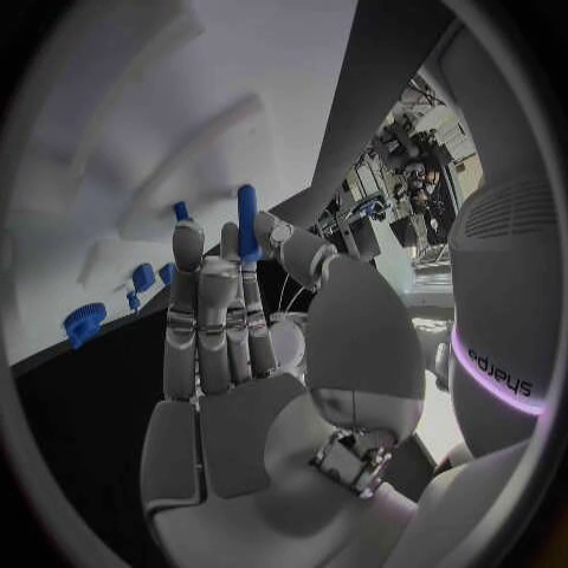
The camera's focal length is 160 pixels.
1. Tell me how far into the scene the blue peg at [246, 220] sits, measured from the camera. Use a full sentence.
In this image, the depth of the blue peg at [246, 220] is roughly 0.113 meters.
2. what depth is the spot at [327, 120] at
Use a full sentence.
Along the camera's viewing axis, the spot at [327, 120] is 0.096 meters out.
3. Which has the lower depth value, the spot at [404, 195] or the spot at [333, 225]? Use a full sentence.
Of the spot at [404, 195] and the spot at [333, 225], the lower depth value goes to the spot at [333, 225].
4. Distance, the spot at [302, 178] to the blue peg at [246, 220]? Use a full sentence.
A straight line from the spot at [302, 178] to the blue peg at [246, 220] would be 0.106 meters long.
